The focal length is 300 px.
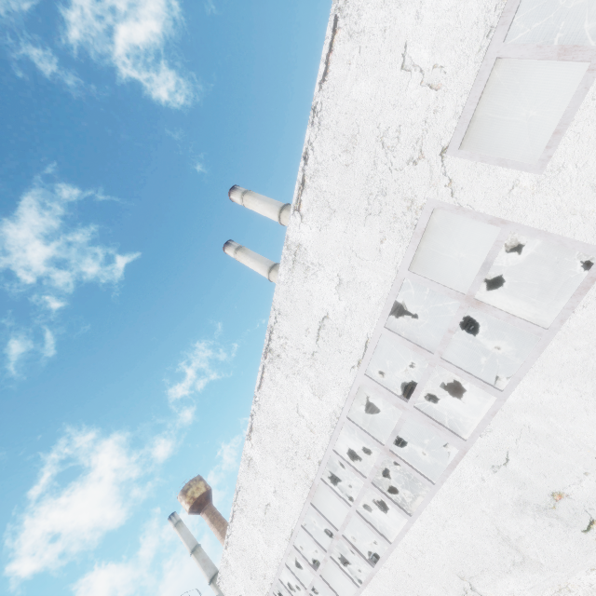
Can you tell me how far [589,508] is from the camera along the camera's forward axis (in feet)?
15.2

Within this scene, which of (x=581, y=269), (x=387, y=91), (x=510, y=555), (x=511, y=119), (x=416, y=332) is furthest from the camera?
(x=416, y=332)

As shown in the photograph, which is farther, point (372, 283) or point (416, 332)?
point (416, 332)

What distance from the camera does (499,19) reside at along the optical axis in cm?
395

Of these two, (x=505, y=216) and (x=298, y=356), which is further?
(x=298, y=356)

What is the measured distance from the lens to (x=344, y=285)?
6.43 m

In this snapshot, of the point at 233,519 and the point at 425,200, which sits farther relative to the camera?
the point at 233,519

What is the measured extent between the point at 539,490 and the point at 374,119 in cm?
691

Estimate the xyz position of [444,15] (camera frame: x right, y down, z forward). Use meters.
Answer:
(2.10, -4.05, 4.27)

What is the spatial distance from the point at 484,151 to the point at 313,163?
12.7 meters

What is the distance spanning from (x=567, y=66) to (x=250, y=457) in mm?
19020

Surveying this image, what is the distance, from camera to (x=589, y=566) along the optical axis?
482 cm

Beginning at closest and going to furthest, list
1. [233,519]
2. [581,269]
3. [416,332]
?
1. [581,269]
2. [233,519]
3. [416,332]

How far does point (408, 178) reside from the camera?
5105mm

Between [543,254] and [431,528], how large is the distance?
9.58 m

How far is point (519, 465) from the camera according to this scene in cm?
512

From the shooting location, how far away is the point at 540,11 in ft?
28.0

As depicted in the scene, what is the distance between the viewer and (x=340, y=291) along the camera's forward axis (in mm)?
6535

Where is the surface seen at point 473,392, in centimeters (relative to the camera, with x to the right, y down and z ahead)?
(684, 368, 1161)

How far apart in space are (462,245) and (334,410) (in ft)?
60.2

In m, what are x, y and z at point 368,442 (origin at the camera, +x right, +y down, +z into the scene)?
(6.09, 12.54, 25.81)

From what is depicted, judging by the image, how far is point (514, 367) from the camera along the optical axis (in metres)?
10.6

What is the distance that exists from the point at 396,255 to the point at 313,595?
1233cm
